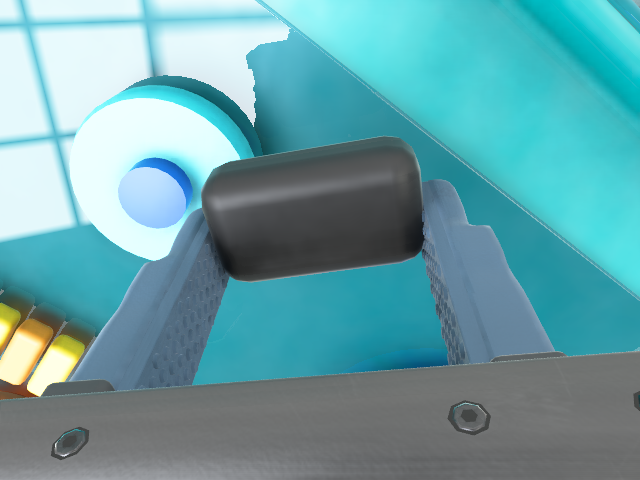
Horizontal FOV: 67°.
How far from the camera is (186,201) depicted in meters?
0.191

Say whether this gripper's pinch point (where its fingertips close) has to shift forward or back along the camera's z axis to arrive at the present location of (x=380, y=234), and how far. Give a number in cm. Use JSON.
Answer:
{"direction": "back", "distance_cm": 2.4}

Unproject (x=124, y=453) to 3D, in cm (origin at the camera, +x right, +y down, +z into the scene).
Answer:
(-2.4, 2.6, 6.0)

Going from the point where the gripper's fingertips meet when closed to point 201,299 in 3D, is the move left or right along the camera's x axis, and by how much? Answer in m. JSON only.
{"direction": "left", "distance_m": 0.031}

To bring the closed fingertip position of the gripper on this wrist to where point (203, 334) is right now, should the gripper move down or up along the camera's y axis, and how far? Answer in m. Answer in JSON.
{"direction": "down", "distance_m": 0.030}

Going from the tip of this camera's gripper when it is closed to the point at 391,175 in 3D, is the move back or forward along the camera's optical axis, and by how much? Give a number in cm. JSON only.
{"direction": "back", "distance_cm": 3.2}

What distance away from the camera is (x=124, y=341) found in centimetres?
9.9

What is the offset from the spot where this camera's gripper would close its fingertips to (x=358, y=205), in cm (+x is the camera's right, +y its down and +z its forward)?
(0.9, -0.3, -2.8)

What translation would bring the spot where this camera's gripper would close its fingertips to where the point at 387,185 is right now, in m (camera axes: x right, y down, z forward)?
(0.016, -0.008, -0.031)

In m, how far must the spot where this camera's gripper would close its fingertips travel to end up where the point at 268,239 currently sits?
0.027

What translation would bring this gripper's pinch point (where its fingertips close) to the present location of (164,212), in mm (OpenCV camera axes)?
(-62, -5, 39)

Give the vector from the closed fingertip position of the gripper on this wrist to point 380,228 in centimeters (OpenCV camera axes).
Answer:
(1.5, 0.3, -2.5)

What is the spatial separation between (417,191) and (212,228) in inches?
2.19

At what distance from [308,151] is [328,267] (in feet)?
0.106

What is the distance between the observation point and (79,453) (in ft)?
0.202

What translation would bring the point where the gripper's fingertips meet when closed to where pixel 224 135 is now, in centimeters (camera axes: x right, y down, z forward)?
(-3.7, -3.4, 3.4)

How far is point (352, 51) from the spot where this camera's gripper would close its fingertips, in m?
0.081

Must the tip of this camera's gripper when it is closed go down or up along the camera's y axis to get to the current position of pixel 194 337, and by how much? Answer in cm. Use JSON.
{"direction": "down", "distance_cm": 2.9}

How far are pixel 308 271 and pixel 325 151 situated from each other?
34 mm

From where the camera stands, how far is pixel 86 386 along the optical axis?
0.085m
